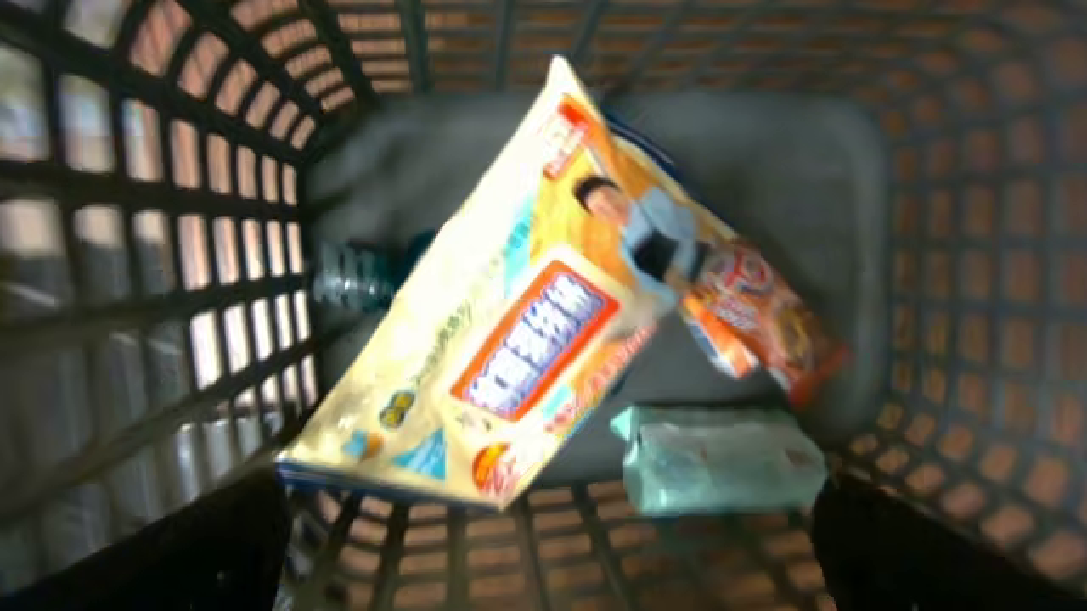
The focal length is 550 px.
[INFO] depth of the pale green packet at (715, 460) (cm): 30.0
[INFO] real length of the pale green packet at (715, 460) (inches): 4.4
